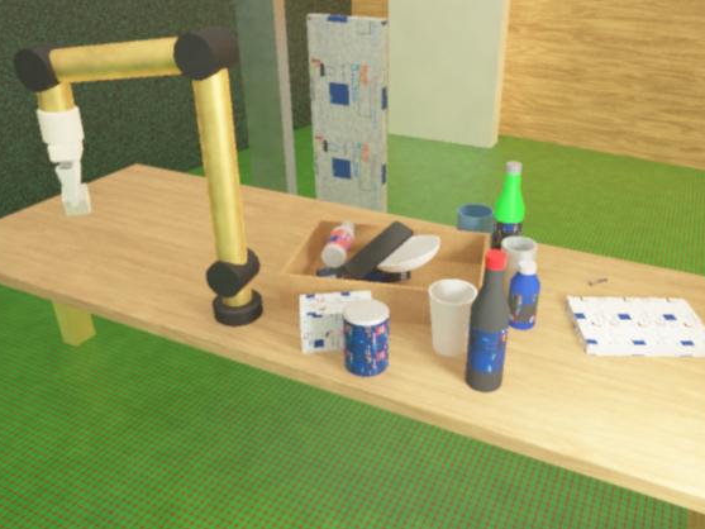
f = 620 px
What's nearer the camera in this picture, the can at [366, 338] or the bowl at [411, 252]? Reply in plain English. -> The can is nearer.
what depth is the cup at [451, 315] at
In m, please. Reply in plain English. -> The cup at [451, 315] sits about 1.01m away.
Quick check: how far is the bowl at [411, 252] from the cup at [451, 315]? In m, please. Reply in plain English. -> My estimate is 0.29m.
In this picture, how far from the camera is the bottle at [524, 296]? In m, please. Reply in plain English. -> About 1.08m from the camera.
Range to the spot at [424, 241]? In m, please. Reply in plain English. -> I'd estimate 1.27m.
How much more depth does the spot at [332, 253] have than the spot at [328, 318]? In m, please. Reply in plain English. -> It's 0.19m deeper.
